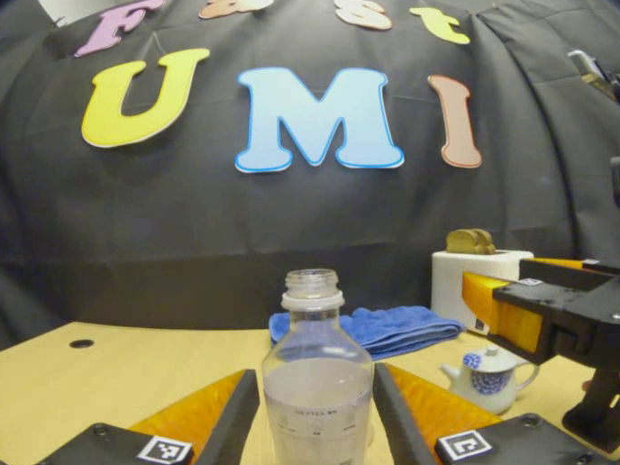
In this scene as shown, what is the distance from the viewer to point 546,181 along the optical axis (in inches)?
25.06

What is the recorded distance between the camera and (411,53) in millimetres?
645

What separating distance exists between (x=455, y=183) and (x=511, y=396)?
546 mm

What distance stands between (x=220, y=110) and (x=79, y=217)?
0.450m

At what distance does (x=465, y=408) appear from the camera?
8.6cm

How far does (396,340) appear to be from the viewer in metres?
0.439

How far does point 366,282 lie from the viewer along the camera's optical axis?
0.578 metres

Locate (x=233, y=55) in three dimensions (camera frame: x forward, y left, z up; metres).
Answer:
(0.601, 0.195, 0.530)

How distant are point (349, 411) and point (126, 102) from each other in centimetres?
83.4

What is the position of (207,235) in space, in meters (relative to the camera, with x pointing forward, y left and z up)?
(0.557, 0.207, -0.006)

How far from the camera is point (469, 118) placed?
2.097ft

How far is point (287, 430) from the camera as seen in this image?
0.410 ft

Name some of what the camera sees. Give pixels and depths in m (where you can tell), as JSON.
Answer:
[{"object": "uncapped clear water bottle", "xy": [317, 393]}, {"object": "table", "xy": [89, 384], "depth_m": 0.277}, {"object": "teapot", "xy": [490, 377], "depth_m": 0.205}]

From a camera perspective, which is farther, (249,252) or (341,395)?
(249,252)

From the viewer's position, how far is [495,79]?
2.172ft

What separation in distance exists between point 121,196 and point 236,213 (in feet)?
0.940

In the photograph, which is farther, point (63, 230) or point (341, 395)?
point (63, 230)
